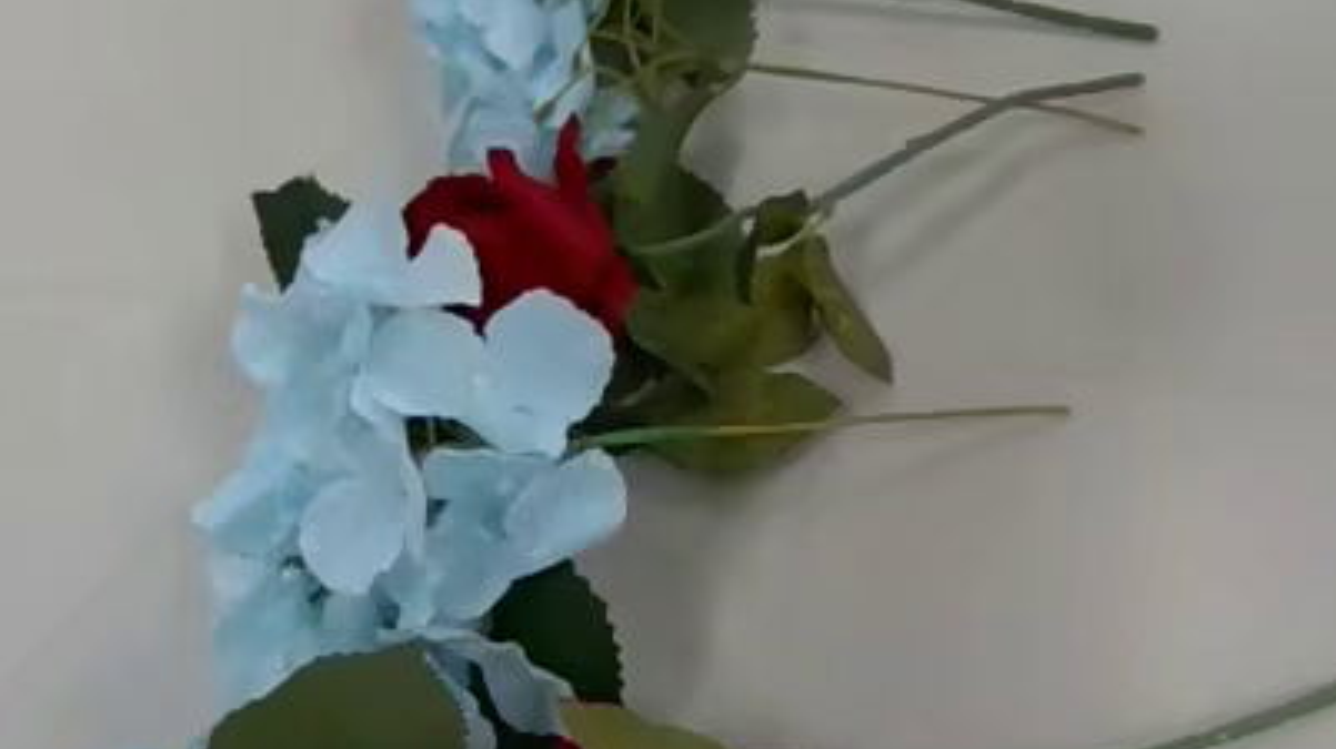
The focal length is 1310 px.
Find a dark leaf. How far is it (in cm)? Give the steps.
Location: (281, 228)
Edge pixels: (264, 247), (315, 181)
Size in pixels = sqrt((315 - 264)^2 + (247 - 181)^2) = 83 px
Actual size: about 2.8 cm
Distance from the camera = focal length * actual size / size in pixels = 1310 * 2.8 / 83 = 44.2 cm
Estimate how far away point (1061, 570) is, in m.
0.45
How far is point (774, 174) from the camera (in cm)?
50.7
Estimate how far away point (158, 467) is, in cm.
43.1
